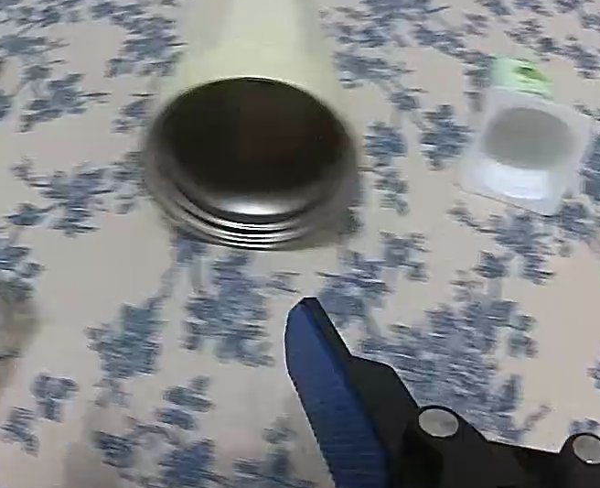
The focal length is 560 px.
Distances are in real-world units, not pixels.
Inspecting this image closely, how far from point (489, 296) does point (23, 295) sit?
21.5 centimetres

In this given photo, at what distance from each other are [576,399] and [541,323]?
0.042 meters

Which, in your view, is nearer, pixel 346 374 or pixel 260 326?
pixel 346 374

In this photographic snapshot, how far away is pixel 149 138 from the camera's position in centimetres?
21.6

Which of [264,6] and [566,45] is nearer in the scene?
[264,6]

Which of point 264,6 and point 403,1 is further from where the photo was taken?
point 403,1

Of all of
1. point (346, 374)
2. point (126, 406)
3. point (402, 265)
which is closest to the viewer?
point (346, 374)

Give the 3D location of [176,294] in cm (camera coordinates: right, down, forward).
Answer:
(-5.3, 2.2, 24.1)

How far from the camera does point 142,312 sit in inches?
9.18

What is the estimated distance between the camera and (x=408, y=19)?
0.392 m

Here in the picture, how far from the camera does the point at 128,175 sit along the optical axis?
0.277m

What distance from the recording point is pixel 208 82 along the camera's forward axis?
192mm

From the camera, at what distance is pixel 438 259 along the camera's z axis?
0.269 metres

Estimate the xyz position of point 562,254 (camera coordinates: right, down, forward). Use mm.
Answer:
(142, 10, 280)

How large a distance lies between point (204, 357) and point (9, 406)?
0.082 meters

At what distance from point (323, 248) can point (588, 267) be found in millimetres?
148

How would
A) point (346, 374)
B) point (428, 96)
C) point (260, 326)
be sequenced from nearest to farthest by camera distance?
1. point (346, 374)
2. point (260, 326)
3. point (428, 96)

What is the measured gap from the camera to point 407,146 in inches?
12.29

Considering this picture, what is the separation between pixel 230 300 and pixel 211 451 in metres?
0.067

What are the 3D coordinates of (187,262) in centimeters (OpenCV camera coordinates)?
(-5.1, 0.8, 25.1)

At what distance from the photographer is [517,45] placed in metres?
0.392

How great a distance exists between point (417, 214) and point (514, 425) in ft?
0.377

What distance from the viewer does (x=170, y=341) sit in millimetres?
228
